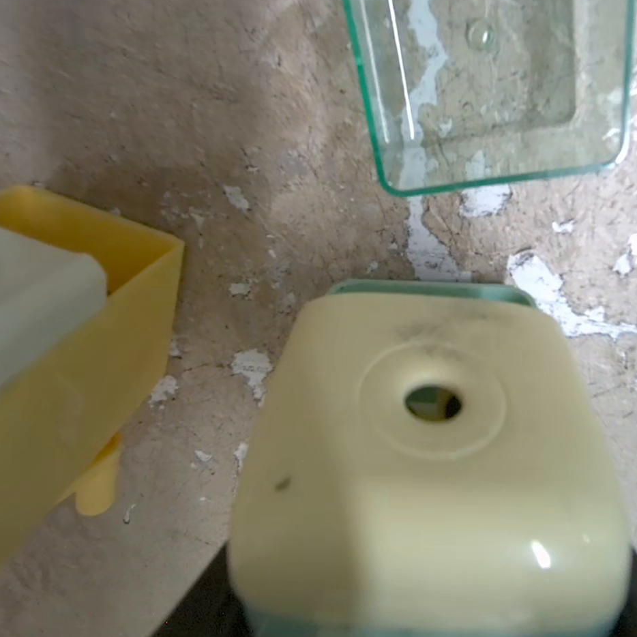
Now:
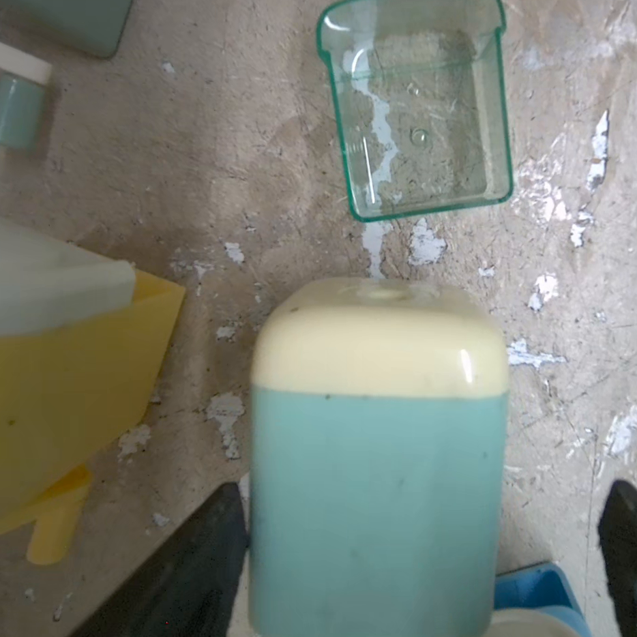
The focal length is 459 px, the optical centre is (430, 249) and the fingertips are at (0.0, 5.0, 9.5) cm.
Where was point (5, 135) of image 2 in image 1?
out of view
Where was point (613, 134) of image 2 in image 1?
out of view
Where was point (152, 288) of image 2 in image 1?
[136, 262]
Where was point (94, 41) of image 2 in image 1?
out of view
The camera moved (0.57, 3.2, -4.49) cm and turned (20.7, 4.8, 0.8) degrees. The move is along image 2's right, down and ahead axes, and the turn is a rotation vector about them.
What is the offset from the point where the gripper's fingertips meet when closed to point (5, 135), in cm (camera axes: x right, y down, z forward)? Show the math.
Match in image 1: out of view, so can't triangulate
Depth ≈ 13.3 cm
Right of the camera ≈ -12.4 cm
Down from the camera ≈ -3.1 cm
From the fingertips = (right, down, depth) − fingertips = (-12.4, -3.1, 13.3) − (0.0, 5.0, 9.5) = (-12.4, -8.1, 3.8) cm
Is that point where the fingertips would close? no
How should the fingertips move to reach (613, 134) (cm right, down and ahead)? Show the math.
Match in image 1: out of view, so can't triangulate
Depth ≈ 16.9 cm
Right of the camera ≈ 6.8 cm
Down from the camera ≈ -4.0 cm
From the fingertips = (right, down, depth) − fingertips = (6.8, -4.0, 16.9) − (0.0, 5.0, 9.5) = (6.8, -9.0, 7.4) cm
Is that point where the fingertips would close? no
